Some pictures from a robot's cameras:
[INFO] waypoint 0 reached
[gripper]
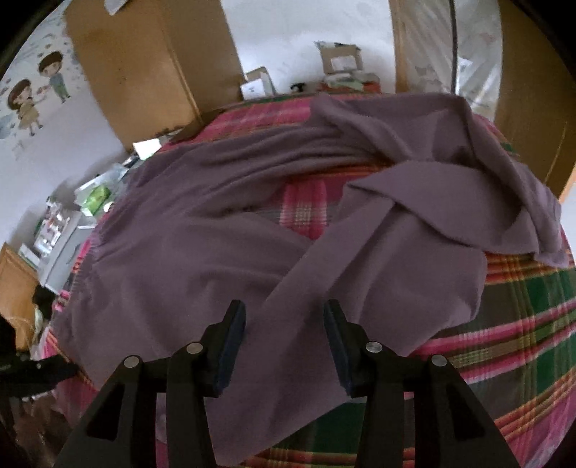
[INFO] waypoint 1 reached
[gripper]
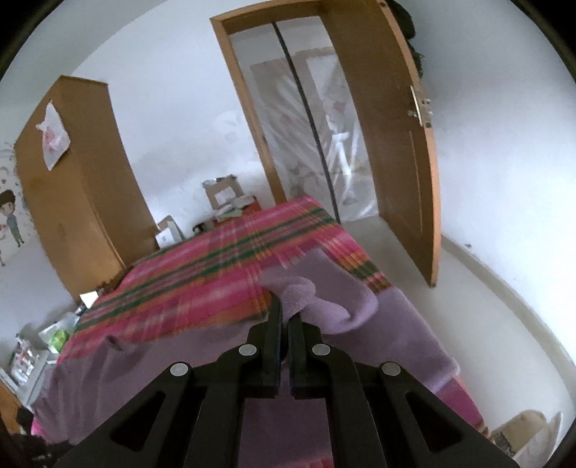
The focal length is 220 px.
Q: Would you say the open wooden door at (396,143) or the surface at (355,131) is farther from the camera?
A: The surface at (355,131).
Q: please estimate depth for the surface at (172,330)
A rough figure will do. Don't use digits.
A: Thirty centimetres.
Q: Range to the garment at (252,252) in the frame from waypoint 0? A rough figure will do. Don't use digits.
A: Seventeen centimetres.
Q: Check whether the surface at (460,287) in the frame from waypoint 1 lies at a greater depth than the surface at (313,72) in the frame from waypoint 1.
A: No.
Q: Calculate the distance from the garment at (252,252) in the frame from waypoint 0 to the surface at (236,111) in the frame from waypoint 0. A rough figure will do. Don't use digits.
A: Forty-two centimetres.
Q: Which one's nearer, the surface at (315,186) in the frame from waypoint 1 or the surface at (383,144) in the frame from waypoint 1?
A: The surface at (383,144) in the frame from waypoint 1.
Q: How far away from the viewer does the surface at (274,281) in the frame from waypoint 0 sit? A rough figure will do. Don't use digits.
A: Fifteen centimetres.
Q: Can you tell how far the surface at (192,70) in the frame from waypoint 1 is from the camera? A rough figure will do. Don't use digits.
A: One hundred five centimetres.
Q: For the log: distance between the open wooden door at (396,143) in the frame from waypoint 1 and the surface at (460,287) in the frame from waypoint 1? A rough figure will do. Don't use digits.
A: Eighty-six centimetres.
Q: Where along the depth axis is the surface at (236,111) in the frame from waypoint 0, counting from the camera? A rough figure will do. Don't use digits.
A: Forty-four centimetres.
